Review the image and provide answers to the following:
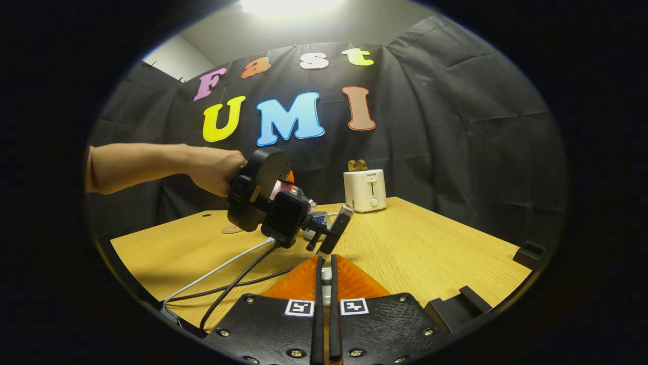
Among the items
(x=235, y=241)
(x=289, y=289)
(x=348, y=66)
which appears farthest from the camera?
(x=348, y=66)

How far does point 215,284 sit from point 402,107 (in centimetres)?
105.8

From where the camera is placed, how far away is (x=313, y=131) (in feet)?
2.49

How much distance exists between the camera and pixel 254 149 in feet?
2.47

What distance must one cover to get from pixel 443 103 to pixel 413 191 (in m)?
0.56

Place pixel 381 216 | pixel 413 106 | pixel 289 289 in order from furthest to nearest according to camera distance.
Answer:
pixel 413 106 → pixel 381 216 → pixel 289 289

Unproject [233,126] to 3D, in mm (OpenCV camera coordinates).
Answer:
(-499, -374, 732)

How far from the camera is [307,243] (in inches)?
14.04

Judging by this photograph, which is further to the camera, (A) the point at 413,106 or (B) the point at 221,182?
(A) the point at 413,106

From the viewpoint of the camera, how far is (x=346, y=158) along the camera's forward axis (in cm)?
78.2

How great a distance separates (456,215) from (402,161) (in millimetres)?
414

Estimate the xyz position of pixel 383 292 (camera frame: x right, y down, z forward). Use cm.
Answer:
(3.7, 7.5, 7.5)

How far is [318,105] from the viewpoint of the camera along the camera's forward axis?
757 mm

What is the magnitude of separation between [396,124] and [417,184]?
373 millimetres

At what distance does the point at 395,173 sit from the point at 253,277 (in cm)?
79.3

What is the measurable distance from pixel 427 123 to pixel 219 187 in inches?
34.69

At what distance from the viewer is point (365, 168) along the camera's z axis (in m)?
0.62

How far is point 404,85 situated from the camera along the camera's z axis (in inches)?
27.00

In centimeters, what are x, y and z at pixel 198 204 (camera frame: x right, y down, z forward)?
(-77.3, 12.1, 77.1)

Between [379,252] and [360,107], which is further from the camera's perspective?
[360,107]

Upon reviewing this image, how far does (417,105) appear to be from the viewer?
0.67 meters

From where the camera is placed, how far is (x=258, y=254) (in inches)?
11.56

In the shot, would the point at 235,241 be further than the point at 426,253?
Yes
